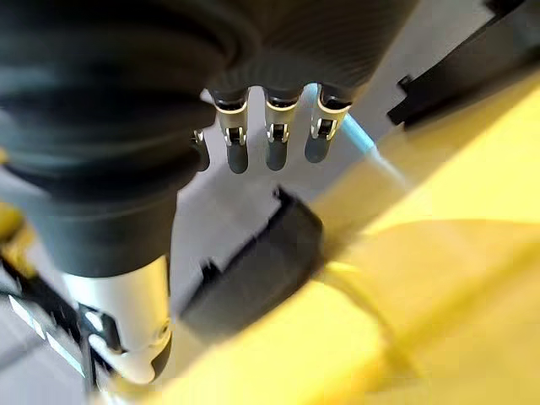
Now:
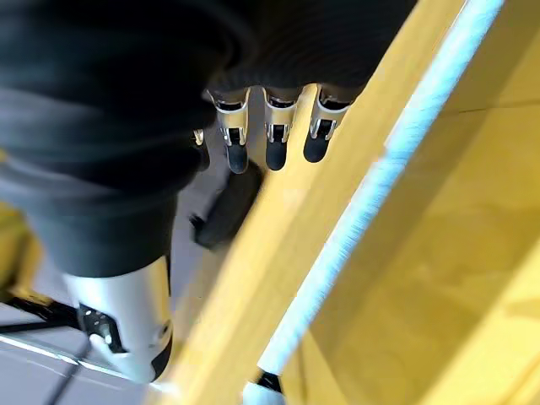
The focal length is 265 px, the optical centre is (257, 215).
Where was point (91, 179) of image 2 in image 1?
on the gripper
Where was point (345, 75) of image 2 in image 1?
on the gripper
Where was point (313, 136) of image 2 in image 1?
on the gripper
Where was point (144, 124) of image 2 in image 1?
on the gripper
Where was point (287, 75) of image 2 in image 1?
on the gripper
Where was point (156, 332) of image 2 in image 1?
on the gripper
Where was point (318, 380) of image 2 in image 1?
out of view
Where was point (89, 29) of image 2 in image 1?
on the gripper
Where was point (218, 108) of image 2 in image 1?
on the gripper
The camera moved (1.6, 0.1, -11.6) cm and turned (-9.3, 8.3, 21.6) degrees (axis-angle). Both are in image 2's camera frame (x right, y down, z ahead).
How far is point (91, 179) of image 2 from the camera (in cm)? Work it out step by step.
In image 1: it moves with the camera, so can't triangulate
Estimated depth ≈ 5.4 cm
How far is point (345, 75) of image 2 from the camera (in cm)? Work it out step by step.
In image 1: it moves with the camera, so can't triangulate
Estimated depth ≈ 8.0 cm
